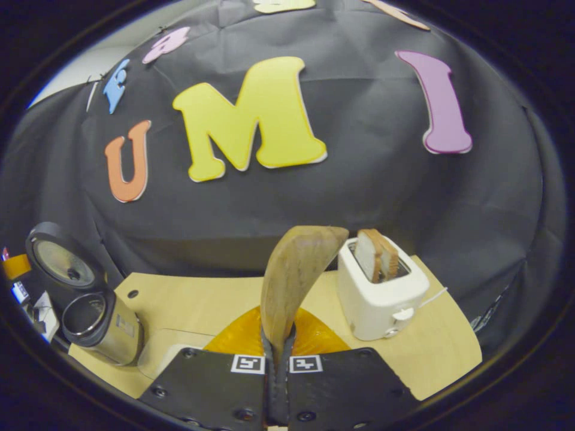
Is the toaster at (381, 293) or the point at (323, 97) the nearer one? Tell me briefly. The toaster at (381, 293).
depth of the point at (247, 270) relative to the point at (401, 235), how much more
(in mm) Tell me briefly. Approximately 149 millimeters.
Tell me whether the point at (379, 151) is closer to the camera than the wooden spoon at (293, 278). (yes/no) no
